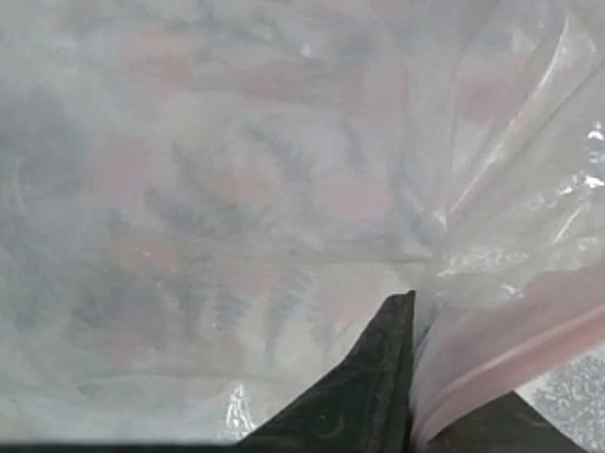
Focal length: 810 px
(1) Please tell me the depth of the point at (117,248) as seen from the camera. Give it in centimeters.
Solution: About 33.1 centimeters
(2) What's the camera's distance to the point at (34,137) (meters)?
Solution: About 0.333 meters
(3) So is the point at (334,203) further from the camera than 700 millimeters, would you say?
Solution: No
